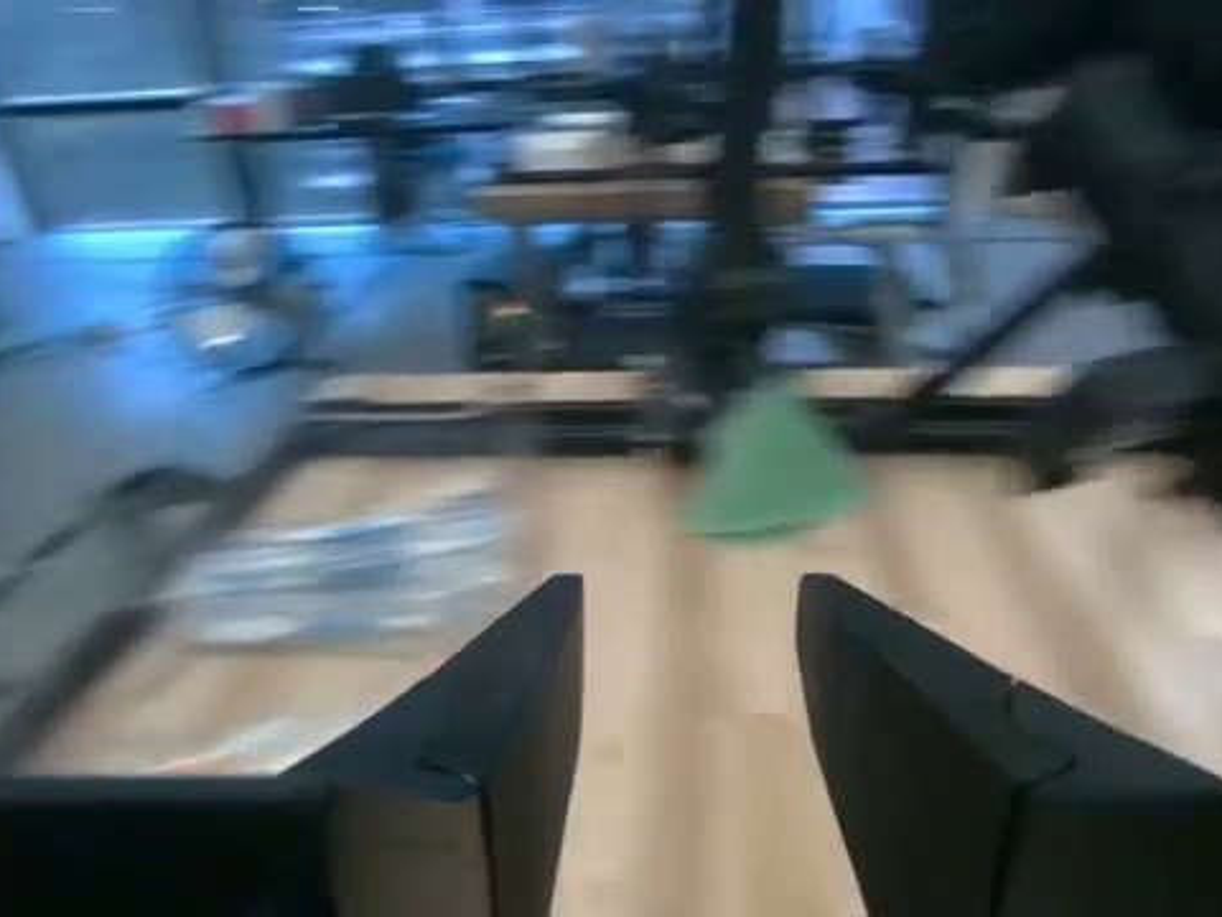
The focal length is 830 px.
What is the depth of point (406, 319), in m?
3.429
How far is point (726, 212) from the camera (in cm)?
57.9
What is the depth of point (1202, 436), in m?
0.235
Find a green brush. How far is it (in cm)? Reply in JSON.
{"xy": [780, 482], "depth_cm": 58.4}
